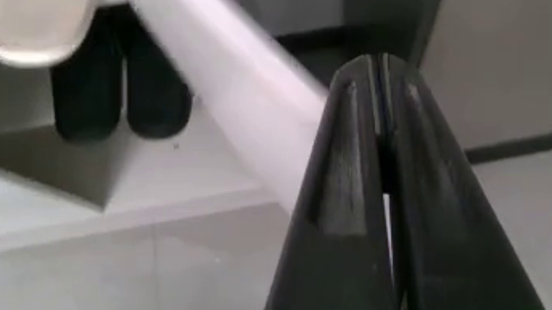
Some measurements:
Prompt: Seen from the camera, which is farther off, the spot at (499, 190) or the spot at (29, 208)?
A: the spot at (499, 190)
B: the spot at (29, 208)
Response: A

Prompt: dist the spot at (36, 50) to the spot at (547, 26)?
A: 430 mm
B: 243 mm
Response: A

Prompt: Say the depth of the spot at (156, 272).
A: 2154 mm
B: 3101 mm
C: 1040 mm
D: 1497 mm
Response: C

